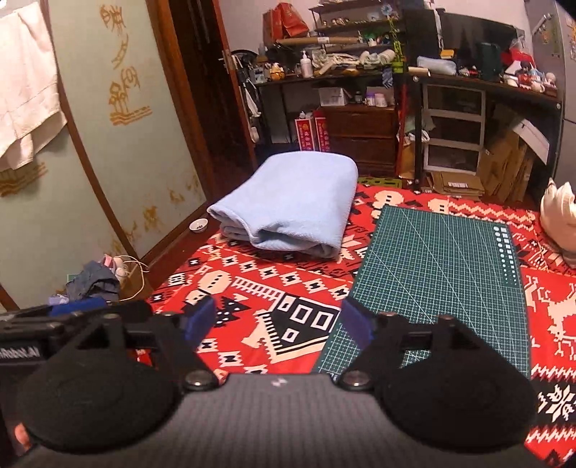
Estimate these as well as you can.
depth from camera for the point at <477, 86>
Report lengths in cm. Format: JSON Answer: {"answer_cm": 101.4}
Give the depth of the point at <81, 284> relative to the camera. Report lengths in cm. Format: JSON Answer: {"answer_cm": 88.0}
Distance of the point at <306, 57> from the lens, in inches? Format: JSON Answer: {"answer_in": 62.5}
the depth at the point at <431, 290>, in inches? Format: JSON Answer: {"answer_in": 15.8}
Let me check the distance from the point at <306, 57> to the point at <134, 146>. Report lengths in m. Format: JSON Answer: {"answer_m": 1.310}
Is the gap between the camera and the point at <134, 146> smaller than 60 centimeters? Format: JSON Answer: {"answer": false}
